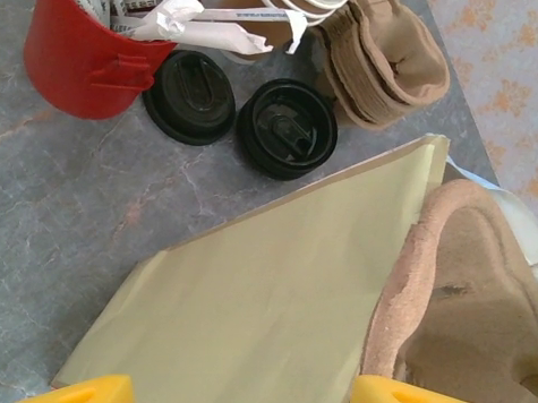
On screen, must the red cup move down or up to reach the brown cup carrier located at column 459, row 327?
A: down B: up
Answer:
A
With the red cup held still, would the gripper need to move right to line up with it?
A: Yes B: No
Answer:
B
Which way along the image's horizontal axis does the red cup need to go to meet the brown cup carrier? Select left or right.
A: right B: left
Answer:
A
